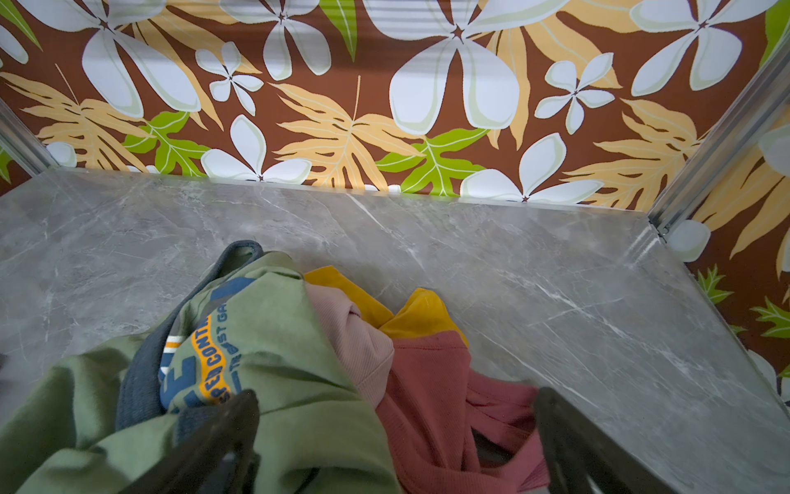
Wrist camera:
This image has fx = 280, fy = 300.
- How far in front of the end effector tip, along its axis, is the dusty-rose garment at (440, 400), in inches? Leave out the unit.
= 2.9
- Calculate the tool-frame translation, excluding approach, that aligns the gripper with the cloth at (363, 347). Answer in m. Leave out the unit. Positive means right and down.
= -0.019, 0.055
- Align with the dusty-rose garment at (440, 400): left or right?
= right
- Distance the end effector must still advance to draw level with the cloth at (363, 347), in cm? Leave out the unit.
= 7.8
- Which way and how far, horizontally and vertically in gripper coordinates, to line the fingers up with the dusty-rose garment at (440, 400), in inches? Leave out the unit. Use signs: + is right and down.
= 1.4, 4.0
